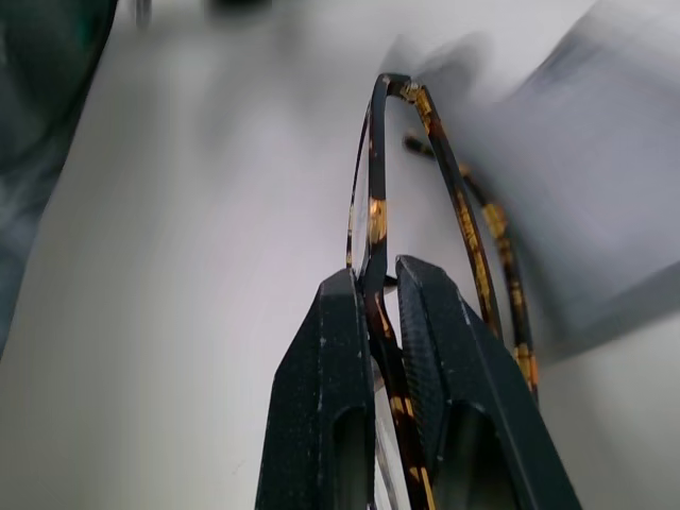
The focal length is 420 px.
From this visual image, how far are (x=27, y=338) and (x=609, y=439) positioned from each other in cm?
22.7

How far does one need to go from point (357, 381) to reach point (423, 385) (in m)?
0.013

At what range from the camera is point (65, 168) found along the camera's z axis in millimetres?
262

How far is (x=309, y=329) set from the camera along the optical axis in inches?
2.85

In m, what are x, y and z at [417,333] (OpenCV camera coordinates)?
(0.015, 0.014, 0.073)

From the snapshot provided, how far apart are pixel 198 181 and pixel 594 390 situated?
20.9 centimetres

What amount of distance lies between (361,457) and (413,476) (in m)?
0.016

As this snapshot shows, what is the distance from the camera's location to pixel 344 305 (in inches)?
2.95

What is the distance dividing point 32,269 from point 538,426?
0.769 feet

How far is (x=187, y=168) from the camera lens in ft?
0.799

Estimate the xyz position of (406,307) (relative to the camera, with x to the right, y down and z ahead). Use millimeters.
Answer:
(15, 11, 82)

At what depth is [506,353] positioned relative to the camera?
0.066 m

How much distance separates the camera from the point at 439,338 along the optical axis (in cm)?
6.6

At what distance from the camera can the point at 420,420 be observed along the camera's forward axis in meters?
0.068

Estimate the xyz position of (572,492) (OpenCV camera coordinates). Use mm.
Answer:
(31, 31, 53)

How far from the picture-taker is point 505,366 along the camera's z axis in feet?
0.211

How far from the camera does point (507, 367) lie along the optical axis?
6.4 cm
